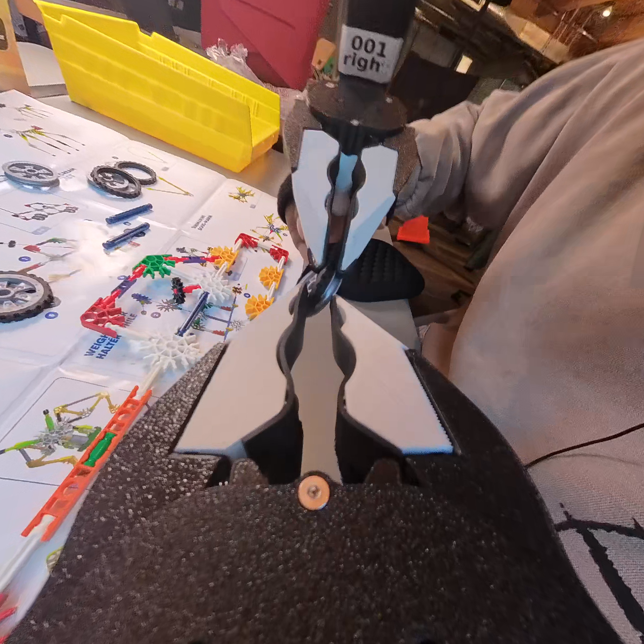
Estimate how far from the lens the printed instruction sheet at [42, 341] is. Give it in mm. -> 175
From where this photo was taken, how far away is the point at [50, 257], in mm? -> 219
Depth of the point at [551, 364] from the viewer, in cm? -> 19.0
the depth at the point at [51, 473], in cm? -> 13.5
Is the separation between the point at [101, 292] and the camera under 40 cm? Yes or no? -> Yes
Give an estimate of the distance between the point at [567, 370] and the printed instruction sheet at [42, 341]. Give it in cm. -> 34.6
